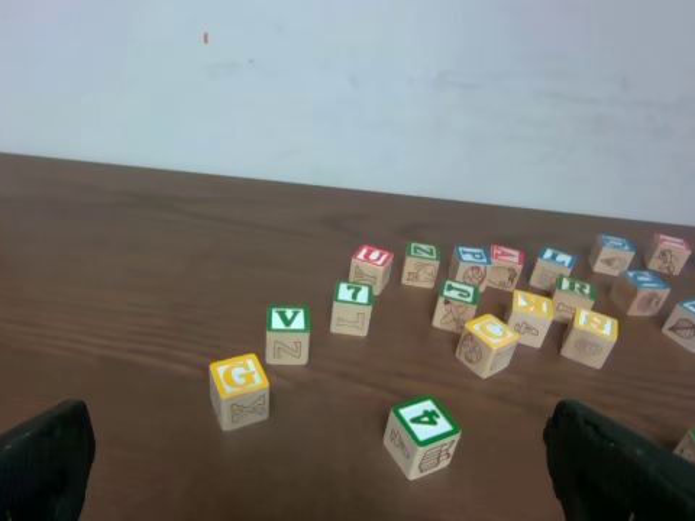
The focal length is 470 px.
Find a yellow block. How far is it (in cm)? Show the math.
Location: (241, 377)
Edge pixels: (214, 381), (262, 369)
Apparent size = √((262 - 214)² + (381 - 369)²) = 49 px
Real size ≈ 3.0 cm
Depth = focal length · real size / apparent size = 470 · 3.0 / 49 = 28.8 cm
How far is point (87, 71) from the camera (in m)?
0.58
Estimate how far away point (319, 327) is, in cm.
37.8
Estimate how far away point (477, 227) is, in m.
0.55
